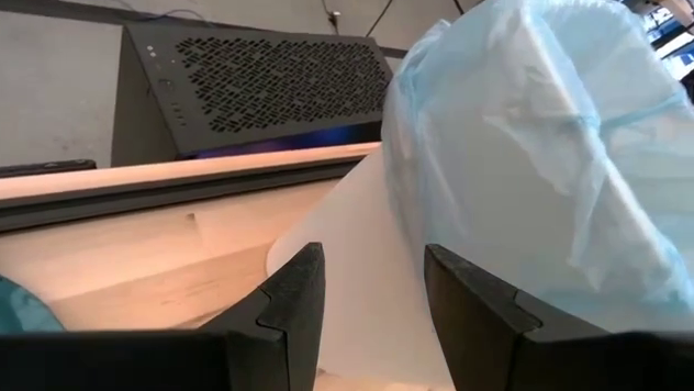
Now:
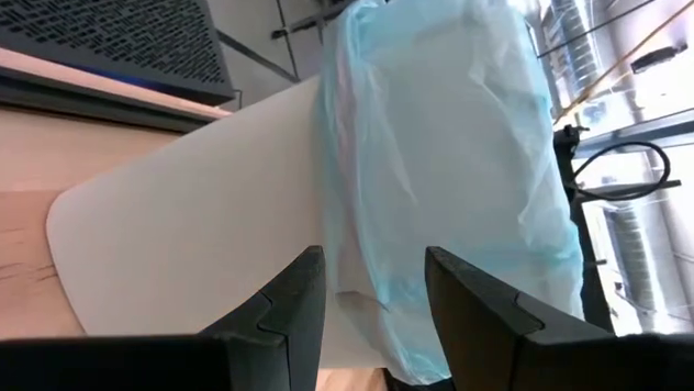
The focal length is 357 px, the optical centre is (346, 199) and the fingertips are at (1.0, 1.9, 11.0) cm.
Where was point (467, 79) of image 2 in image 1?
[486, 123]
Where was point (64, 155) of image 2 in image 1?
[271, 217]
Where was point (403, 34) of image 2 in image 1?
[452, 74]
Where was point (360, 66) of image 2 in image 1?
[415, 118]
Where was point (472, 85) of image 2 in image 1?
[492, 127]
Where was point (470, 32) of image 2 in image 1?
[499, 62]
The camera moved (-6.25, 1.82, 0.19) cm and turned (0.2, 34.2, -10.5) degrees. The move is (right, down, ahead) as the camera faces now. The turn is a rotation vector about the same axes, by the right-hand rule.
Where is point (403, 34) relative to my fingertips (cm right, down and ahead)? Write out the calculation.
Same point in image 1: (452, 74)
Lens distortion: small
With the camera's turn undone = (452, 74) rotated by (-0.2, -34.2, 10.5) degrees = (255, 78)
Disparity in x = 255 − 403 = -148 px
Pixels from centre = 255 − 346 = -91 px
Depth = (focal length × move right − pixels from centre × move ahead) / disparity = (357 × (-6.25) − (-91) × 0.19) / (-148) = (-2231.25 − (-17.29)) / (-148) = -2213.96 / (-148) = 15.0 cm
Right of the camera = (x − centre x) × depth / focal length = (403 − 346) × 15.0 / 357 = 2.4 cm
Down from the camera = (y − centre y) × depth / focal length = (34 − 199) × 15.0 / 357 = -6.9 cm
From the fingertips = (right, down, depth) − fingertips = (2.4, -6.9, 15.0) − (1.0, 1.9, 11.0) = (1.4, -8.8, 4.0) cm
Is that point where the fingertips would close? no
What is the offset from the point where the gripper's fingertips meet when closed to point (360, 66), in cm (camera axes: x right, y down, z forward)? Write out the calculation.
Same point in image 1: (415, 118)
Lens distortion: small
With the camera's turn undone = (415, 118) rotated by (-0.2, -34.2, 10.5) degrees = (209, 109)
Disparity in x = 209 − 360 = -151 px
Pixels from centre = 209 − 346 = -137 px
Depth = (focal length × move right − pixels from centre × move ahead) / disparity = (357 × (-6.25) − (-137) × 0.19) / (-151) = (-2231.25 − (-26.03)) / (-151) = -2205.22 / (-151) = 14.6 cm
Right of the camera = (x − centre x) × depth / focal length = (360 − 346) × 14.6 / 357 = 0.6 cm
Down from the camera = (y − centre y) × depth / focal length = (66 − 199) × 14.6 / 357 = -5.4 cm
From the fingertips = (right, down, depth) − fingertips = (0.6, -5.4, 14.6) − (1.0, 1.9, 11.0) = (-0.4, -7.3, 3.6) cm
Is that point where the fingertips would close? no
